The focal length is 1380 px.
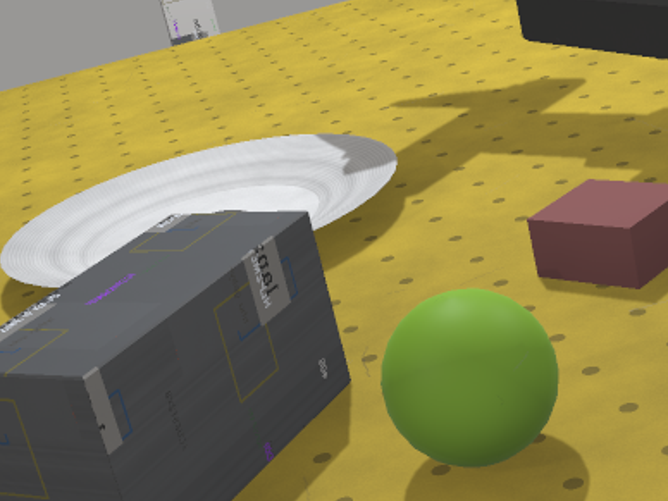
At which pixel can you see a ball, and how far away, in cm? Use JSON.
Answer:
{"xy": [469, 377], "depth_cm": 41.1}

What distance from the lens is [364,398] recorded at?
508mm

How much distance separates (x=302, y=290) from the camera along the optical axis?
495mm

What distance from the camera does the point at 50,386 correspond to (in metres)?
0.410

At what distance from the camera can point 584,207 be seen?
1.850 feet

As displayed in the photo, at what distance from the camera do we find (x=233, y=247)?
0.479m

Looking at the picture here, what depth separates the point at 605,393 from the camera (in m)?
0.467

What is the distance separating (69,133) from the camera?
1034 millimetres

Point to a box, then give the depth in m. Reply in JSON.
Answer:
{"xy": [145, 391], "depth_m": 0.424}

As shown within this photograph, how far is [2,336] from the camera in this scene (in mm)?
449
